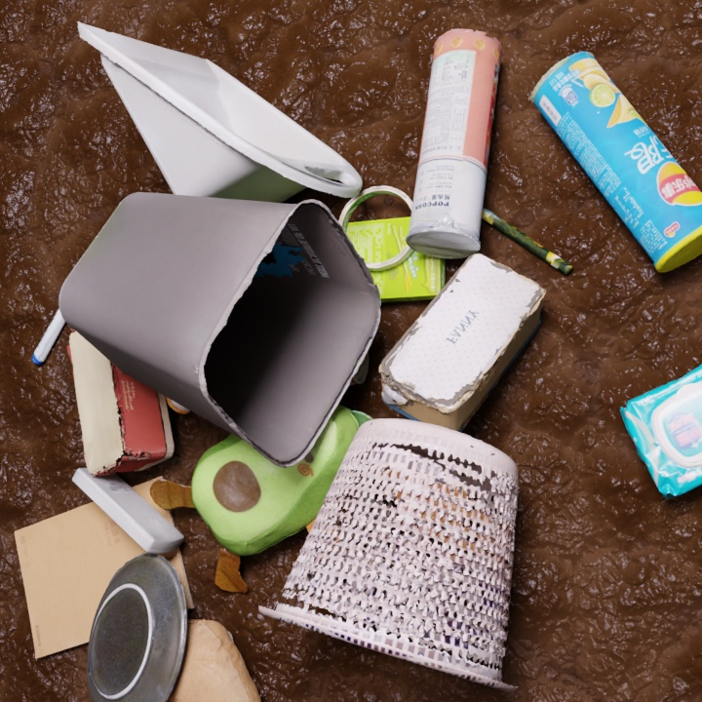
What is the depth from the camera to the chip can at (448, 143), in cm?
87.3
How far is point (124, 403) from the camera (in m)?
0.938
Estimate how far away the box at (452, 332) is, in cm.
82.9
